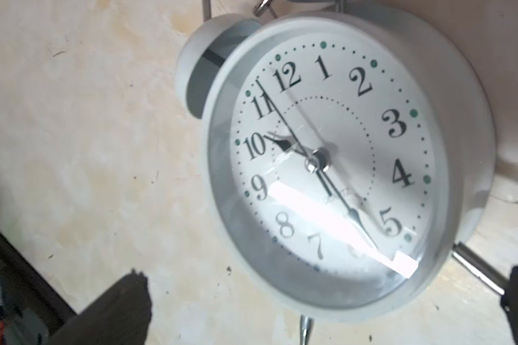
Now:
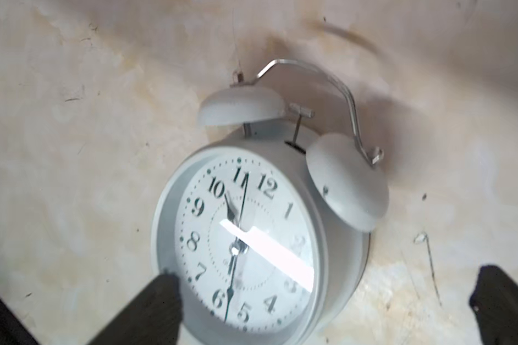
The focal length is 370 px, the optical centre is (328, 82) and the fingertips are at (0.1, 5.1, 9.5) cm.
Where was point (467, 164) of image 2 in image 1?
[482, 34]
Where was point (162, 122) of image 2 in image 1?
[142, 58]
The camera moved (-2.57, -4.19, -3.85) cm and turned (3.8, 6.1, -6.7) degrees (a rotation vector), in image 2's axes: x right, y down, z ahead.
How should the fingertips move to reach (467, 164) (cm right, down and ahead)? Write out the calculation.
In image 1: (482, 34)
Lens distortion: small, but non-square pixels can throw off triangulation
Depth by eye: about 19.7 cm
Right of the camera: about 7.4 cm
Down from the camera: about 4.1 cm
Offset = (right, down, depth) - fingertips = (7.4, 4.1, 19.7) - (0.1, 5.1, 9.5) = (7.3, -1.0, 10.2) cm
If I closed now, would that point be between the fingertips? no
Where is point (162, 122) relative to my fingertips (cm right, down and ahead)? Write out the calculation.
In image 1: (142, 58)
Lens distortion: small
Without the rotation = (142, 58) rotated by (-3.8, -6.1, 6.7) degrees = (94, 57)
Disparity in x = 94 - 162 = -68 px
Pixels from centre = 94 - 328 = -234 px
Depth = (focal length * move right - pixels from centre * move ahead) / disparity = (370 * (-2.57) - (-234) * (-3.85)) / (-68) = (-950.9 - 900.9) / (-68) = -1851.8 / (-68) = 27.2 cm
Right of the camera = (x - centre x) * depth / focal length = (162 - 328) * 27.2 / 370 = -12.2 cm
Down from the camera = (y - centre y) * depth / focal length = (122 - 82) * 27.2 / 370 = 2.9 cm
Offset = (right, down, depth) - fingertips = (-12.2, 2.9, 27.2) - (0.1, 5.1, 9.5) = (-12.3, -2.2, 17.7) cm
If I closed now, would that point be between the fingertips? no
